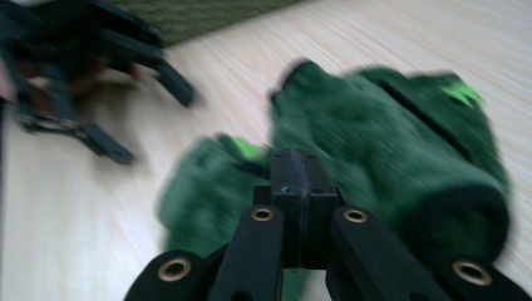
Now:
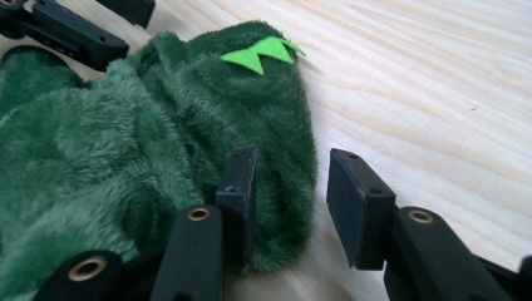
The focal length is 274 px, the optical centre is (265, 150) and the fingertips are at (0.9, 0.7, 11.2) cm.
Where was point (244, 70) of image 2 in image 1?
[456, 102]
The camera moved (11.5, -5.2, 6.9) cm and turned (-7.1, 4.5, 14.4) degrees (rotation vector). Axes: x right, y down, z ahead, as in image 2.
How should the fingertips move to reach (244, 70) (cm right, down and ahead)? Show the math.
Match in image 1: (456, 102)
Lens distortion: small
Without the rotation = (456, 102) rotated by (7.1, -4.5, -14.4) degrees = (411, 26)
Parallax in x = 411 - 244 = 167 px
Pixels from centre = 411 - 265 = 146 px
Depth = (focal length * move right - pixels from centre * move ahead) / parallax = (274 * 11.5 - 146 * 6.9) / 167 = (3151 - 1007.4) / 167 = 2143.6 / 167 = 12.8 cm
Right of the camera = (x - centre x) * depth / focal length = (244 - 265) * 12.8 / 274 = -1.0 cm
Down from the camera = (y - centre y) * depth / focal length = (70 - 150) * 12.8 / 274 = -3.7 cm
From the fingertips = (right, down, depth) - fingertips = (-1.0, -3.7, 12.8) - (0.9, 0.7, 11.2) = (-1.9, -4.4, 1.6) cm
If I closed now, would that point be between the fingertips? no
